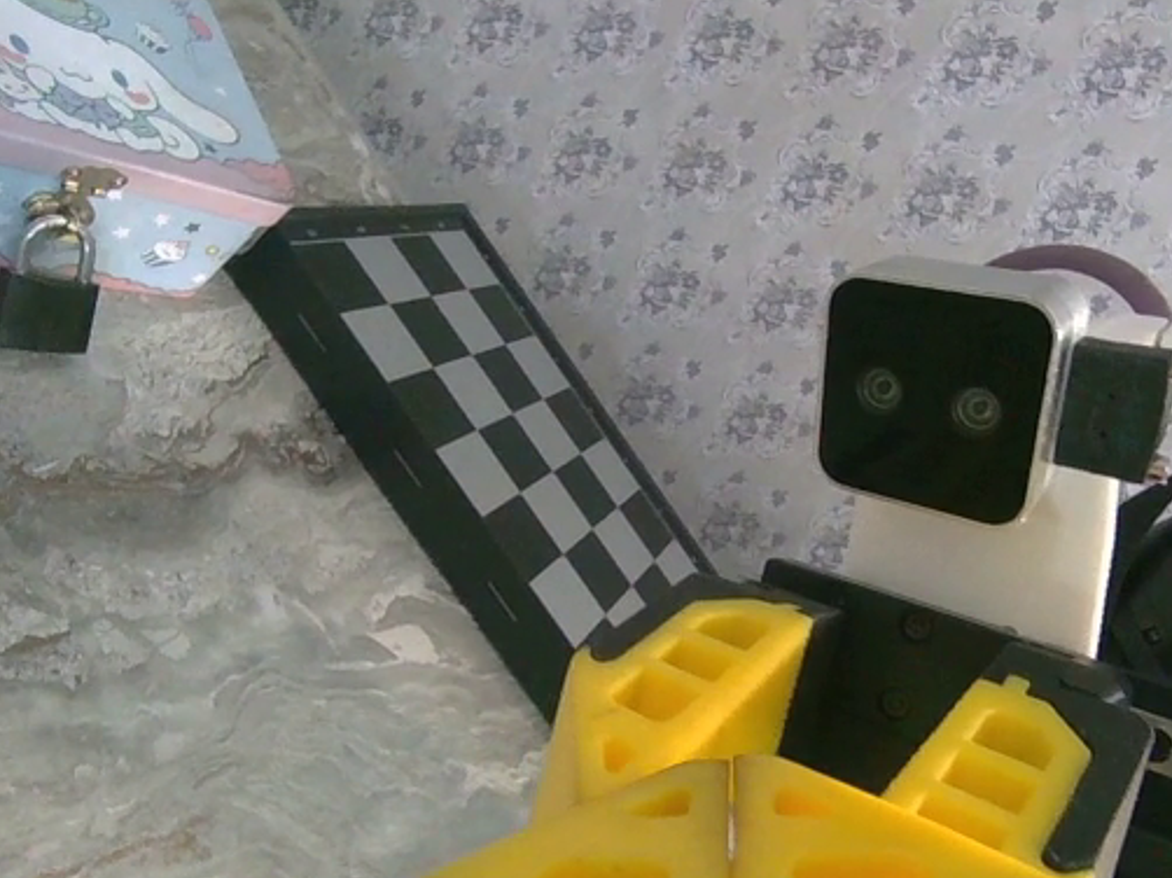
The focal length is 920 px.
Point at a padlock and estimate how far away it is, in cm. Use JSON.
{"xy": [43, 311], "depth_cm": 33.2}
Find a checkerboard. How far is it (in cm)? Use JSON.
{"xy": [398, 311], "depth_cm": 47.9}
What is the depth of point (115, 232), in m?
0.357
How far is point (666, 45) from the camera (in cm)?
63.6
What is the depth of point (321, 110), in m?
0.598
